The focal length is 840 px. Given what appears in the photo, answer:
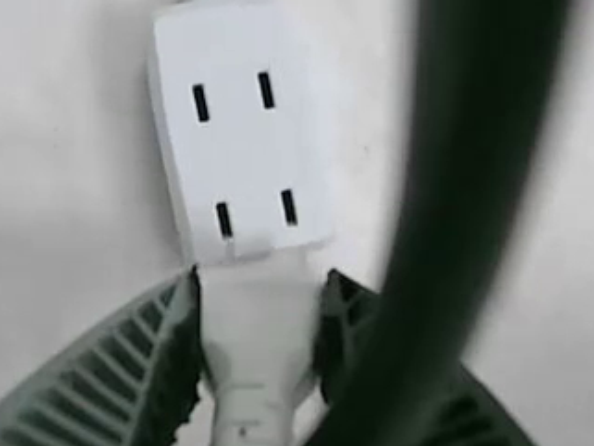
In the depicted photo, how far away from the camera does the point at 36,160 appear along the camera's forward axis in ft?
0.56

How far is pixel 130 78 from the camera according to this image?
0.542 ft

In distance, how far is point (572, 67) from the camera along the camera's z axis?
0.16 meters

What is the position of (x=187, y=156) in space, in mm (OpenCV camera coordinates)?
(-18, -11, 137)

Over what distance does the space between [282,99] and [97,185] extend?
52 mm

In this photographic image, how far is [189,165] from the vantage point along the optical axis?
0.14 m

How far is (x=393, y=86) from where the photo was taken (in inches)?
6.30

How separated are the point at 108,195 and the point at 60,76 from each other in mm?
26

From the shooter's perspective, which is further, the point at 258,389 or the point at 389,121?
the point at 389,121

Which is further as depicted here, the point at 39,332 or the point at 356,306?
the point at 39,332

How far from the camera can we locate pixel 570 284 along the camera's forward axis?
6.85 inches

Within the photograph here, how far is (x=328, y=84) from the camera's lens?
0.521 feet

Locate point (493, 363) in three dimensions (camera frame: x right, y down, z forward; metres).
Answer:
(0.039, 0.028, 0.176)

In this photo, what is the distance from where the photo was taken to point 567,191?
0.554ft

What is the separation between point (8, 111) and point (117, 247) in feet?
0.12

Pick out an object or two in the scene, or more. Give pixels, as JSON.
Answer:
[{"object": "socket block", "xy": [237, 148]}]

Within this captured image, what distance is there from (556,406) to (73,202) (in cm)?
10.7
